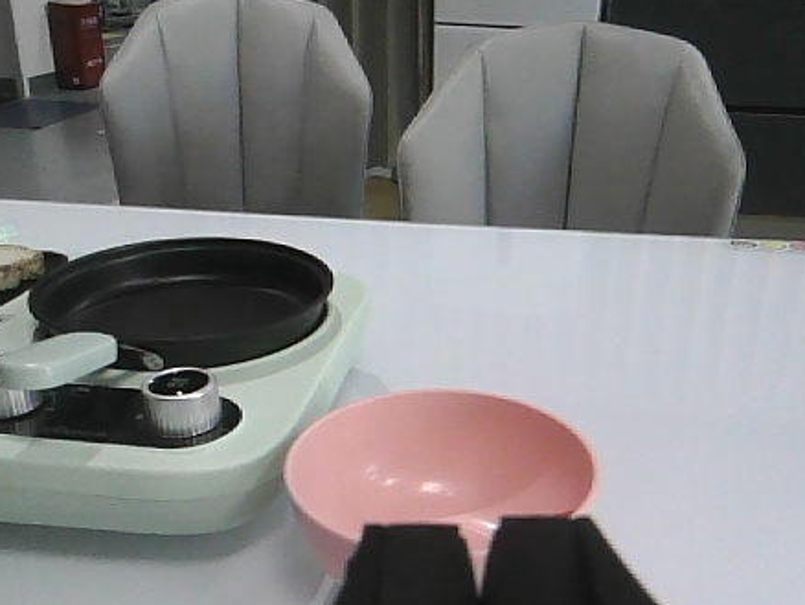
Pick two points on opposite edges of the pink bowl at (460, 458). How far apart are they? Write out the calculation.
Actual span ≈ 12.9 cm
Edge pixels: (289, 490), (596, 470)
Span in the image = √((596 − 289)² + (490 − 470)²) = 308 px
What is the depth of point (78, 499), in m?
0.384
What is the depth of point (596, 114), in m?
1.325
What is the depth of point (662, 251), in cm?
85.1
